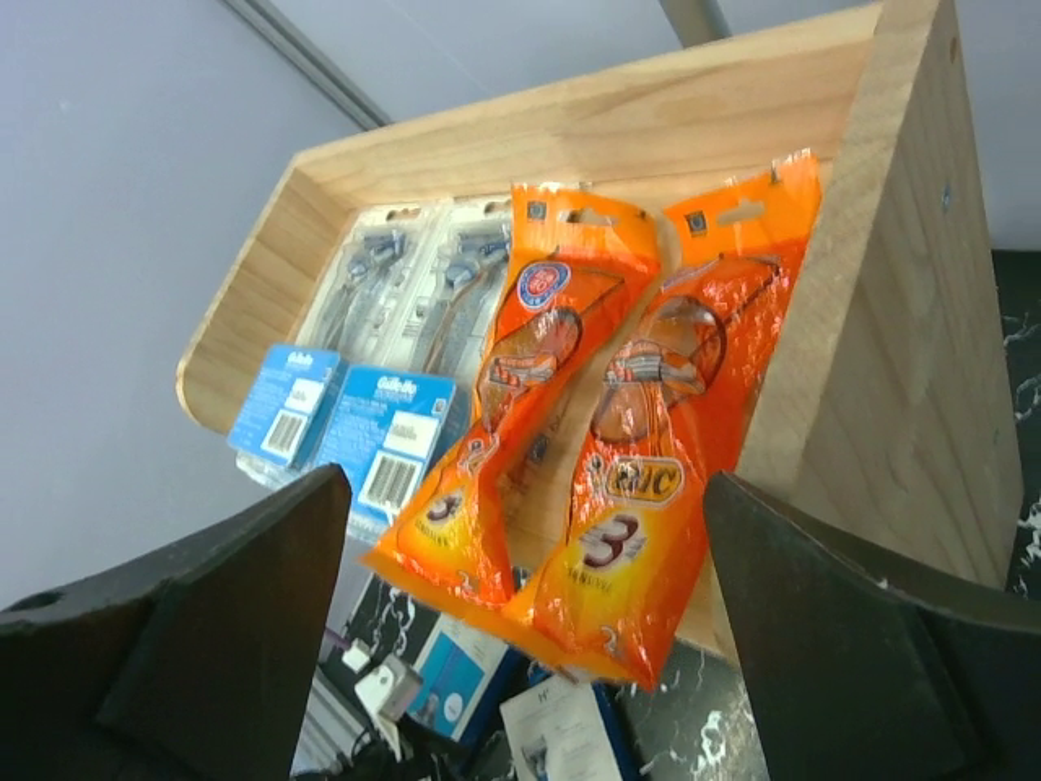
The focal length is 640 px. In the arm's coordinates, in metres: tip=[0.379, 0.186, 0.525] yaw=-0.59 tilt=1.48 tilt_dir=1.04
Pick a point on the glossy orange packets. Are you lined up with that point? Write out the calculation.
Glossy orange packets: pixel (635, 472)
Going straight down, the gripper lands at: (630, 548)
Gap right in the picture ≈ 0.004 m
Gap up in the picture ≈ 0.024 m
Picture right, in the arm's axes = (cos(yaw), sin(yaw)) = (cos(-0.59), sin(-0.59)) = (0.831, -0.556)
Picture up, in the arm's axes = (-sin(yaw), cos(yaw)) = (0.556, 0.831)
Move = gap right × picture right + gap up × picture up = 0.004 × (0.831, -0.556) + 0.024 × (0.556, 0.831) = (0.017, 0.018) m
Target = tip + move = (0.379, 0.186) + (0.017, 0.018) = (0.396, 0.204) m
Distance to move = √(0.017² + 0.018²) = 0.025 m
Lined up (within 0.02 m)? 0.025 ≥ 0.02, so no
